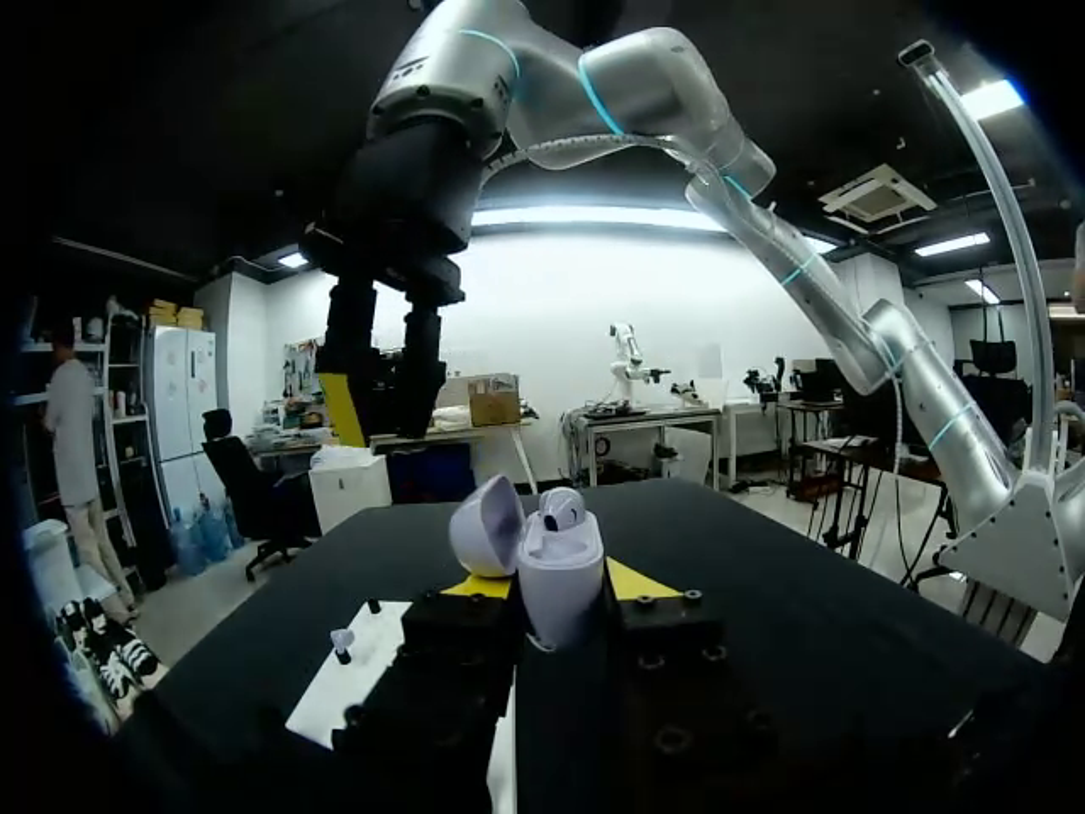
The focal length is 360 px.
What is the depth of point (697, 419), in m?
2.379
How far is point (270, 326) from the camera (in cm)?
276.6
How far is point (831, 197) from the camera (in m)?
2.075
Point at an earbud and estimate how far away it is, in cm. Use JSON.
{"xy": [560, 504], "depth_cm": 10.7}
